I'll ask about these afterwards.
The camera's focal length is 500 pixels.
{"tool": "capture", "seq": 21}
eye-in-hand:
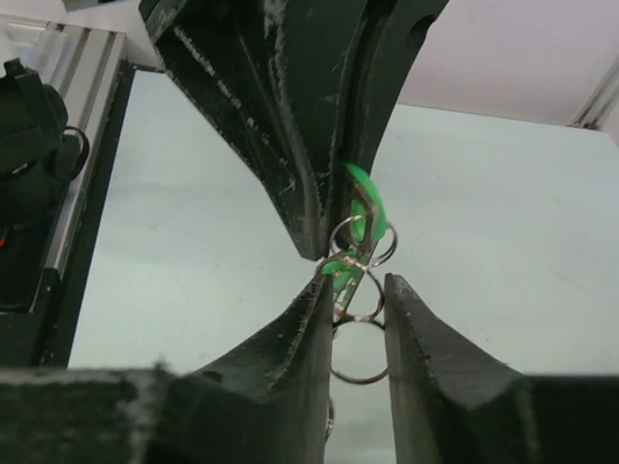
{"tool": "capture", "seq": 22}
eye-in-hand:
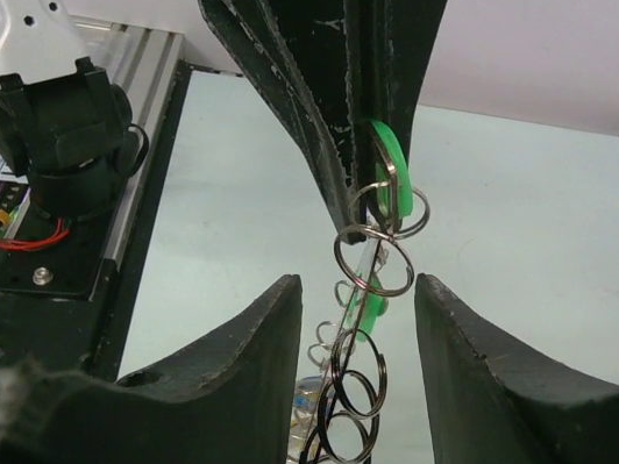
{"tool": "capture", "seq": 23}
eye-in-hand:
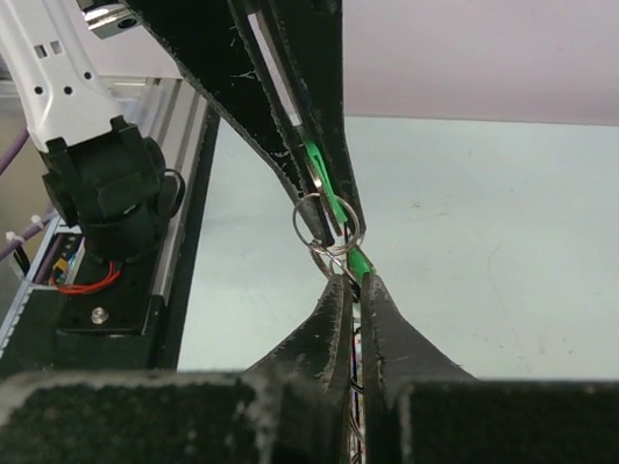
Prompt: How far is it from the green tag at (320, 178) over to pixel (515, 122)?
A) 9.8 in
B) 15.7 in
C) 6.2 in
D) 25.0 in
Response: D

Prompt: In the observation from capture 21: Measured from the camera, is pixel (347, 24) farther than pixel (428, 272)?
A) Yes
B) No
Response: B

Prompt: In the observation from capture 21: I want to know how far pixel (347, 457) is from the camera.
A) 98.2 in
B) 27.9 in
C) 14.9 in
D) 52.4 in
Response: C

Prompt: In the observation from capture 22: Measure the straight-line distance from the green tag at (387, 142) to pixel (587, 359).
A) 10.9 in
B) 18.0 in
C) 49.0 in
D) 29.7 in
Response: B

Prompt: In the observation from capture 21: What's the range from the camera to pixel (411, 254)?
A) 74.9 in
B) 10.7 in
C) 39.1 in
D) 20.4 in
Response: D

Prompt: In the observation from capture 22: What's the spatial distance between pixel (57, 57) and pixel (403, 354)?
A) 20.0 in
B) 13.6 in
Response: B

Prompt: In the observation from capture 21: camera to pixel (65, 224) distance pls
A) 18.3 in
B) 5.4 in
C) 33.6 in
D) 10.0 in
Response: A

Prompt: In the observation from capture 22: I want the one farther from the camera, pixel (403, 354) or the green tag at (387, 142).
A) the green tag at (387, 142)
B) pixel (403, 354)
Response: B

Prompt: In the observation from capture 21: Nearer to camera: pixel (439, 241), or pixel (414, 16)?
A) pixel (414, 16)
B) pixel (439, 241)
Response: A

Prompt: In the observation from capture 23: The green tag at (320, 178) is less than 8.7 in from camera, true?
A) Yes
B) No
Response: A

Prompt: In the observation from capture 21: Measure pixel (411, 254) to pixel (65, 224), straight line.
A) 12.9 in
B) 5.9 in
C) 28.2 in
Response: A

